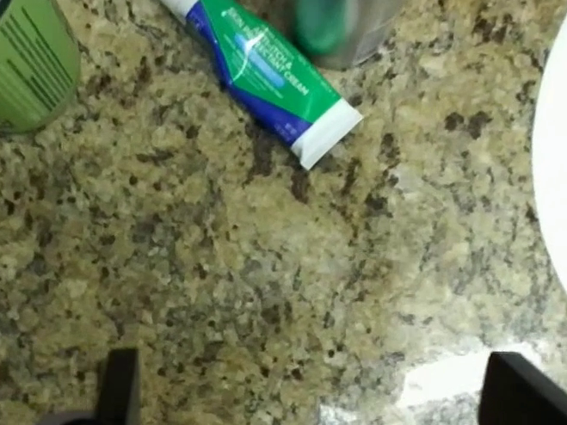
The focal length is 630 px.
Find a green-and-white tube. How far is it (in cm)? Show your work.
Pixel: (270, 66)
Opposite edges: (223, 84), (276, 31)
Size in the image = sqrt((276 - 223)**2 + (84 - 31)**2) = 75 px
Actual size ~ 3.4 cm
Depth = focal length * actual size / size in the image = 630 * 3.4 / 75 = 28.6 cm
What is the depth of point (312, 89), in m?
0.29
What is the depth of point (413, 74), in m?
0.30
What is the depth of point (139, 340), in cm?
30.6
